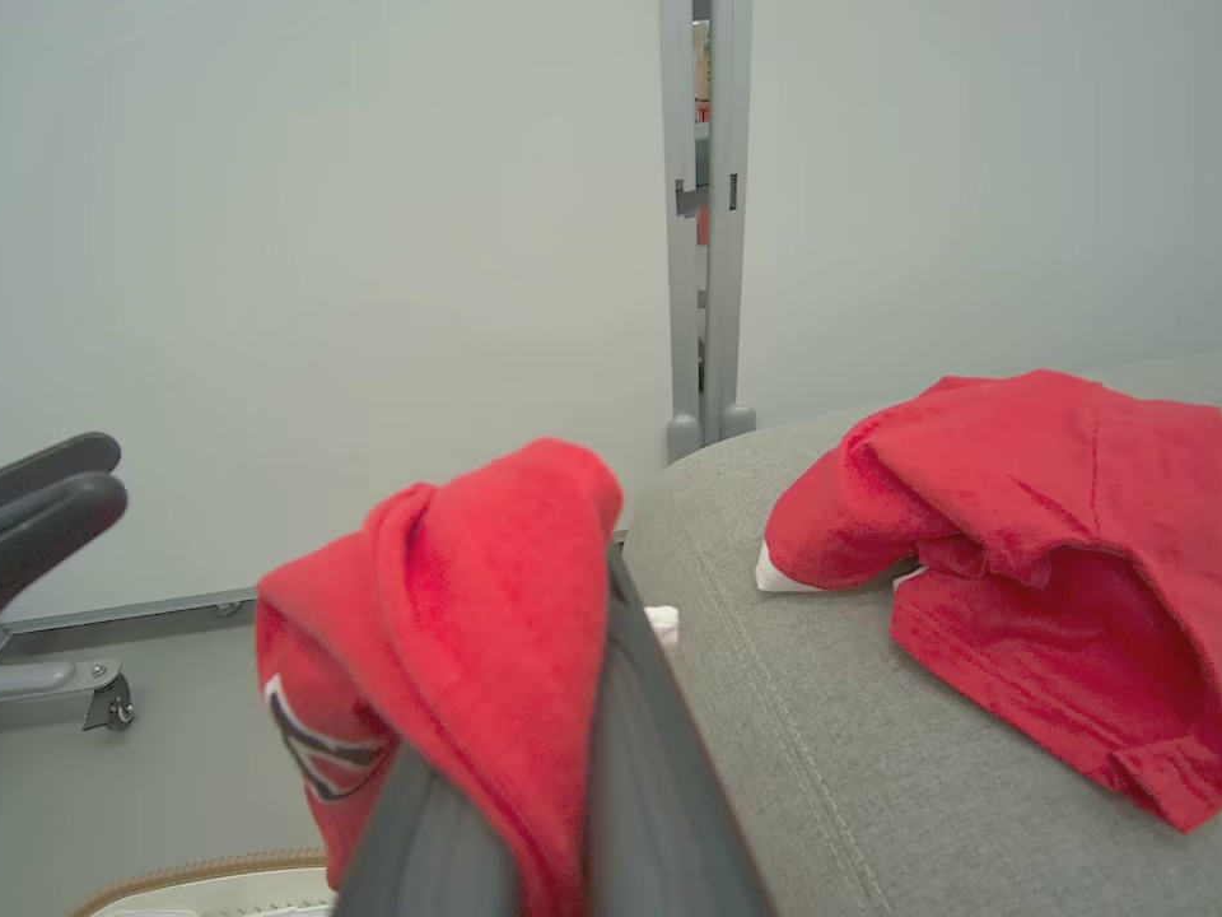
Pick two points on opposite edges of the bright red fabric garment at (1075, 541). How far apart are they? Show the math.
Real size: about 14.7 cm
Opposite edges: (971, 699), (1168, 401)
Apparent size = sqrt((1168 - 971)^2 + (699 - 401)^2) = 357 px
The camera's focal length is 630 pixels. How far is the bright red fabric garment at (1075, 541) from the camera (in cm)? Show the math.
Distance = focal length * real size / apparent size = 630 * 14.7 / 357 = 25.9 cm
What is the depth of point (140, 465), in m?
0.742
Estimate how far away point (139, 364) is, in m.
0.684
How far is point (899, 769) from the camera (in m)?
0.244
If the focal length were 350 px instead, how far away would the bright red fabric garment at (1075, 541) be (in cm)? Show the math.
Distance = focal length * real size / apparent size = 350 * 14.7 / 357 = 14.4 cm
